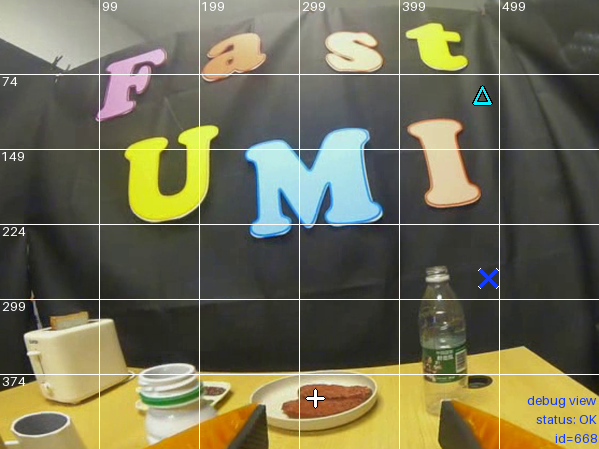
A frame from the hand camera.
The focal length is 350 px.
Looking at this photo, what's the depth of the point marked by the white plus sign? 46.5 cm
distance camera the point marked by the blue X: 76.8 cm
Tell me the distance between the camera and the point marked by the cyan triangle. 85.7 cm
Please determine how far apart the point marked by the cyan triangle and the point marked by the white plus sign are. 96.8 cm
